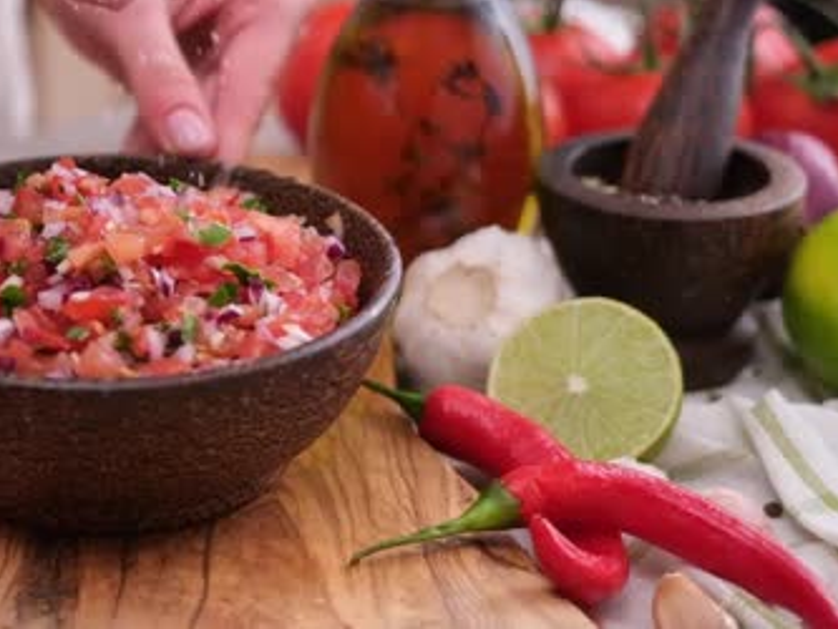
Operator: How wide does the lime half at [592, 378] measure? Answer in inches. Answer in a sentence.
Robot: To grasp the lime half at [592, 378], the gripper must open about 2.2 in.
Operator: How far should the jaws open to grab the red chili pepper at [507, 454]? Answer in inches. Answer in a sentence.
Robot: The physical width of the red chili pepper at [507, 454] comes out to 0.8 in.
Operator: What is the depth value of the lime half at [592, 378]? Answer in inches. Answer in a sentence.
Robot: The camera is separated from the lime half at [592, 378] by 29.8 in.
